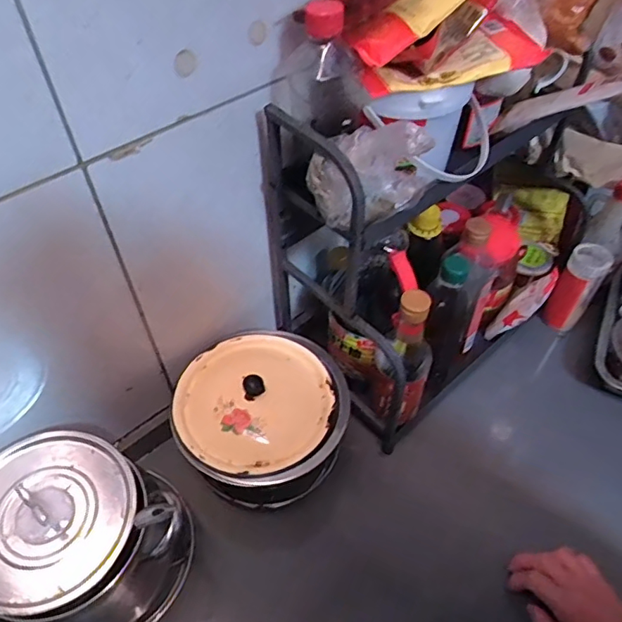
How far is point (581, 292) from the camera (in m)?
0.779
